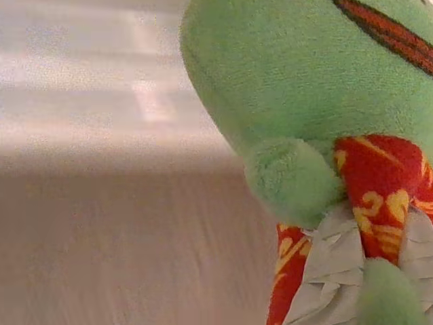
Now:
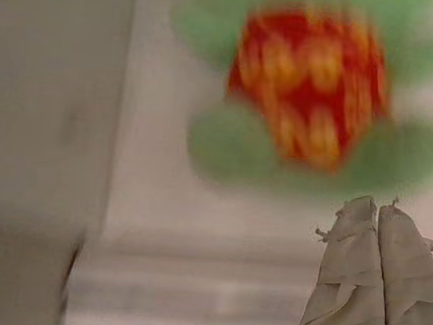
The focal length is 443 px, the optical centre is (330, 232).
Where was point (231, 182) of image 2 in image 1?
out of view
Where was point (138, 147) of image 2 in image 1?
out of view
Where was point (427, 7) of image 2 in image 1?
out of view
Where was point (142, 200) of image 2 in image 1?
out of view
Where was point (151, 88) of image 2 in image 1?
out of view
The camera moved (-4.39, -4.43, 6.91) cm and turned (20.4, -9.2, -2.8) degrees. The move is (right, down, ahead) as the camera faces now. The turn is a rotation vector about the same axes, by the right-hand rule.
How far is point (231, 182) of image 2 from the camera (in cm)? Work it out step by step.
In image 1: out of view, so can't triangulate
Depth ≈ 21.0 cm
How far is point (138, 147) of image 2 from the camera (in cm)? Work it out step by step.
In image 1: out of view, so can't triangulate
Depth ≈ 20.3 cm
